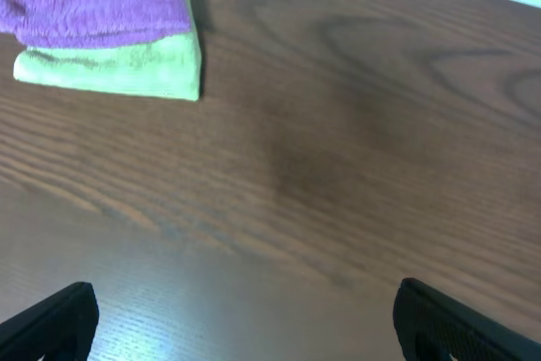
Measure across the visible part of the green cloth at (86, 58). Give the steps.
Physical size ≈ 16.1 cm
Endpoints: (19, 54), (201, 66)
Size in the image = √((201 − 19)² + (66 − 54)²) = 182 px
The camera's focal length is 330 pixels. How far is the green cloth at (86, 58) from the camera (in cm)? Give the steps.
Distance = focal length × physical size / size in the image = 330 × 16.1 / 182 = 29.2 cm
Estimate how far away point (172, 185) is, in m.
0.313
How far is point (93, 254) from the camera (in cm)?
29.8
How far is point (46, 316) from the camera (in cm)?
7.4
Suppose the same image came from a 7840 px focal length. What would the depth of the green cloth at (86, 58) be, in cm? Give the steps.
Distance = focal length × physical size / size in the image = 7840 × 16.1 / 182 = 693.5 cm
